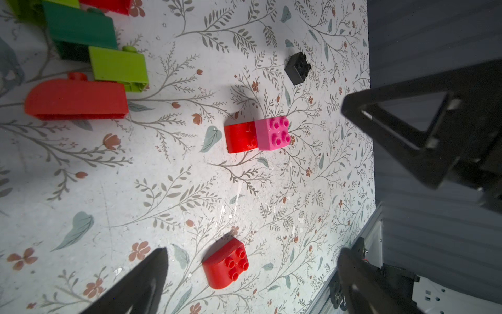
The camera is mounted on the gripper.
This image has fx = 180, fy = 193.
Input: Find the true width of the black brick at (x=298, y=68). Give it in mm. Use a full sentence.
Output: For the black brick at (x=298, y=68), the width is 39 mm.
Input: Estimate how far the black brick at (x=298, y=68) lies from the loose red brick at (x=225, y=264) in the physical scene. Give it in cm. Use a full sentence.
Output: distance from the loose red brick at (x=225, y=264) to the black brick at (x=298, y=68) is roughly 27.2 cm
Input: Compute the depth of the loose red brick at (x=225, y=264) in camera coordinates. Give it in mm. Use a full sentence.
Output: The z-distance from the camera to the loose red brick at (x=225, y=264) is 198 mm.
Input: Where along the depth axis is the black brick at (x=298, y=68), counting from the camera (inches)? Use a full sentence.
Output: The distance between the lens and the black brick at (x=298, y=68) is 10.7 in.
